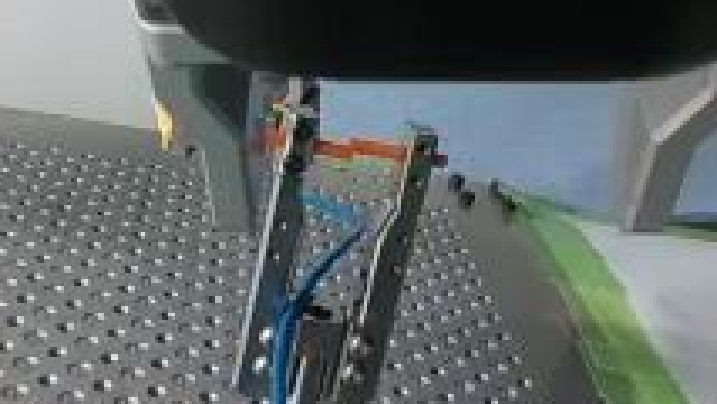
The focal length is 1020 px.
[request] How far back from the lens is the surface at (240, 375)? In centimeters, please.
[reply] 21.8 centimeters
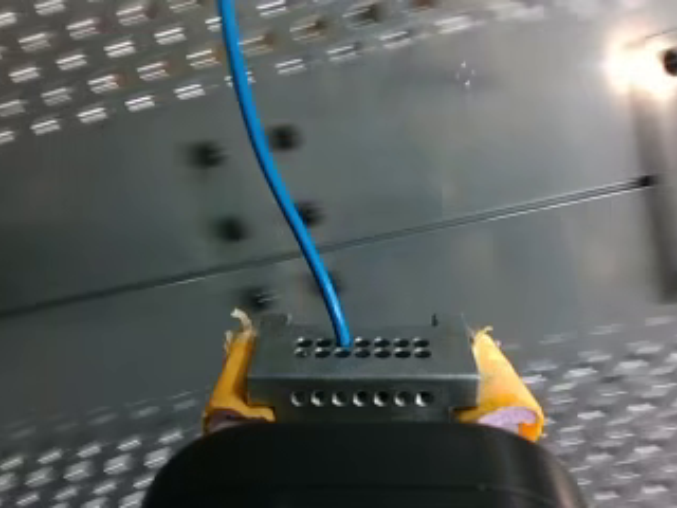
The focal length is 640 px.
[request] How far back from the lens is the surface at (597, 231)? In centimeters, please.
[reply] 24.0 centimeters
